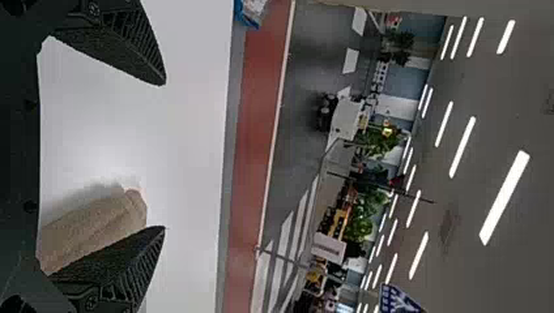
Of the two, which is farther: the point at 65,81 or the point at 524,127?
the point at 524,127

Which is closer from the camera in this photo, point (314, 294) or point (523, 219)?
point (523, 219)

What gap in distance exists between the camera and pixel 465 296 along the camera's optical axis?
3871 mm

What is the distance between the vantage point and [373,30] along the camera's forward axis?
377.10 inches

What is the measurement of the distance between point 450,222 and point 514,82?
2.588 metres

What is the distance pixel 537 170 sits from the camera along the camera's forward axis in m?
2.993

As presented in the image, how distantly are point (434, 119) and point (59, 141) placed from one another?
10.644 m

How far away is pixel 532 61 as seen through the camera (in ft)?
12.310

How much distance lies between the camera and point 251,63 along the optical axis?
2.283m

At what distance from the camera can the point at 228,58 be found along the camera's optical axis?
45.5cm

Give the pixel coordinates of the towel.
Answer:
(98, 226)

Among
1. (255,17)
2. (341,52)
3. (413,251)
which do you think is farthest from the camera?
(413,251)

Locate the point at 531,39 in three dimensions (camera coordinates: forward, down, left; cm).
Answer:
(396.0, -163.6, -358.3)

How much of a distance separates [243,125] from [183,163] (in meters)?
2.033

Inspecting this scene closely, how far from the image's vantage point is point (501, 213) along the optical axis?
3465 millimetres

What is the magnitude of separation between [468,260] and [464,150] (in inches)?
91.95

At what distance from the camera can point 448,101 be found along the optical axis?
7.990m

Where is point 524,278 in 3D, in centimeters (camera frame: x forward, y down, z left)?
(277.3, 122.0, -244.6)
